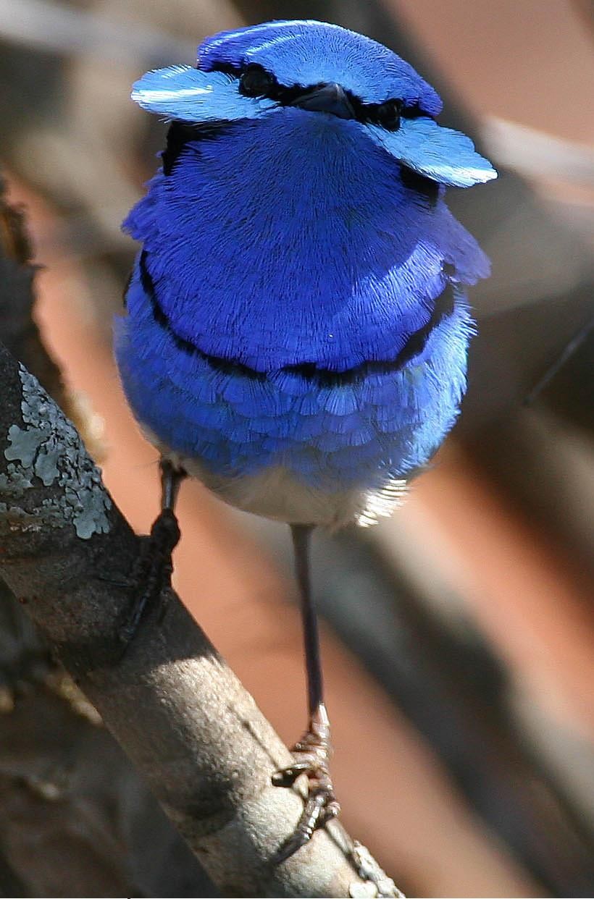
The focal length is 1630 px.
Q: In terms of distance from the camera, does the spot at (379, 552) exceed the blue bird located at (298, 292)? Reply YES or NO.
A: YES
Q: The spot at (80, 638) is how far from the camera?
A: 0.159 meters
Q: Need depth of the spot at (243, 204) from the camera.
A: 0.171 meters
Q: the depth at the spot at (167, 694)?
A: 0.162 meters
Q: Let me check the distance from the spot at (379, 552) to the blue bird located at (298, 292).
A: 0.072 meters
